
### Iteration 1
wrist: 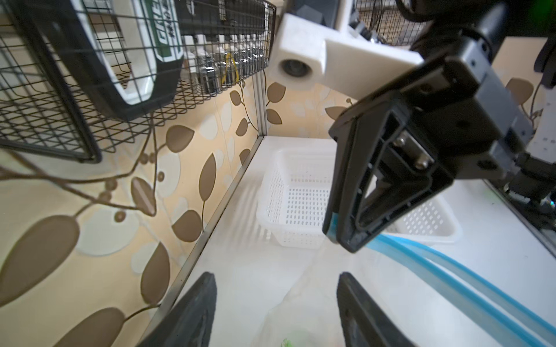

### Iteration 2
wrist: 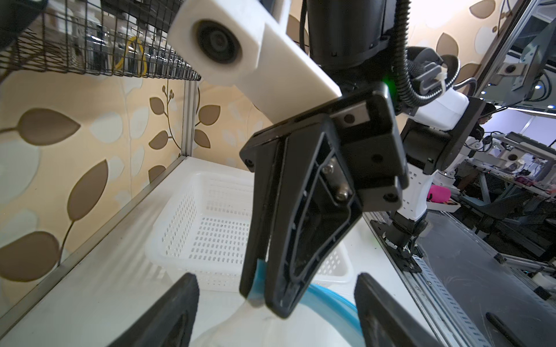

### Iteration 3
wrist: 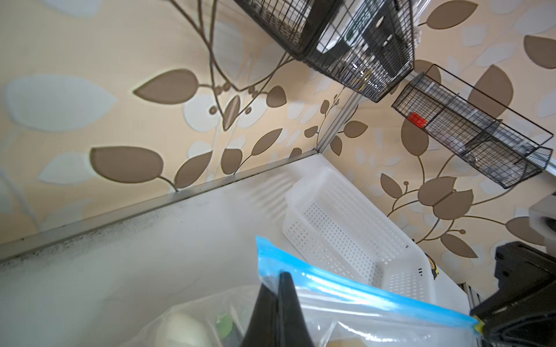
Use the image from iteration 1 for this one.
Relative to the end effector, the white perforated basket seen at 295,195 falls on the right.
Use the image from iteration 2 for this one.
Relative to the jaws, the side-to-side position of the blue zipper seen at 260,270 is 0.7 centimetres left.
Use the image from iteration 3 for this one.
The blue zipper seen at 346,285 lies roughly 5.0 centimetres from the fingertips.
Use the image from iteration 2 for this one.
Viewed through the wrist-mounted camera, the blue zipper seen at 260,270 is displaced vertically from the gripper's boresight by 1.3 centimetres up.
